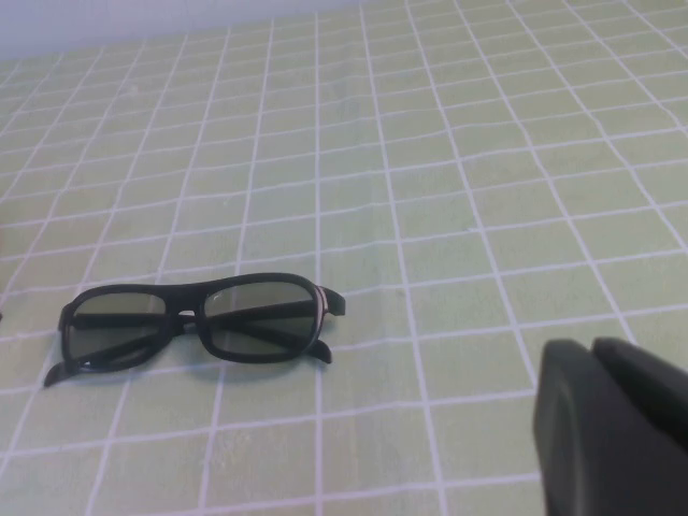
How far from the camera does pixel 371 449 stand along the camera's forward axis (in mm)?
277

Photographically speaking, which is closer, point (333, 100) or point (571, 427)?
point (571, 427)

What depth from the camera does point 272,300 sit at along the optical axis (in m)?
0.348

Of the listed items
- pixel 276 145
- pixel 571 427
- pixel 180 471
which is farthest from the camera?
pixel 276 145

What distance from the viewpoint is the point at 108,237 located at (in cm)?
44.7

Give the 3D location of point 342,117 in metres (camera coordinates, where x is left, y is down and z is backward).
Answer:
(0.000, -0.126, -0.532)

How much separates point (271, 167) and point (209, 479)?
0.266 meters

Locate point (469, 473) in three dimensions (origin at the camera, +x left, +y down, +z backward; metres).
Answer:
(-0.051, 0.081, -0.262)

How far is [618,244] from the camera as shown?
14.12 inches

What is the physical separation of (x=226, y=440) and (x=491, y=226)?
7.86 inches

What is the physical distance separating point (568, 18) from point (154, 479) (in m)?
0.550

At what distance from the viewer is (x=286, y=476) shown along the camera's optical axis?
27.4cm

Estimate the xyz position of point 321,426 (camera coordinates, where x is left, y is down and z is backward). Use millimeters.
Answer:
(9, 69, -293)

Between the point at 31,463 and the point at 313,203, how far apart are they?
0.228m

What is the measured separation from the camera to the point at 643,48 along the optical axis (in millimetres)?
545

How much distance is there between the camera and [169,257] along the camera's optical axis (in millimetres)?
413

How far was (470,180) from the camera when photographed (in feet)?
1.417

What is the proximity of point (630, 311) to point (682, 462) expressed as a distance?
0.854 ft

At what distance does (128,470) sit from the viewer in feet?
0.945

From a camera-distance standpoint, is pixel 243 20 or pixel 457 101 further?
pixel 243 20

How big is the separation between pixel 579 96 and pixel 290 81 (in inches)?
10.03

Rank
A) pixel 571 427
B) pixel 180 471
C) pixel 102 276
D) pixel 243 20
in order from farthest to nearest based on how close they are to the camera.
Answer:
pixel 243 20, pixel 102 276, pixel 180 471, pixel 571 427

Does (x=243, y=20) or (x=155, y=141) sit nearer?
(x=155, y=141)
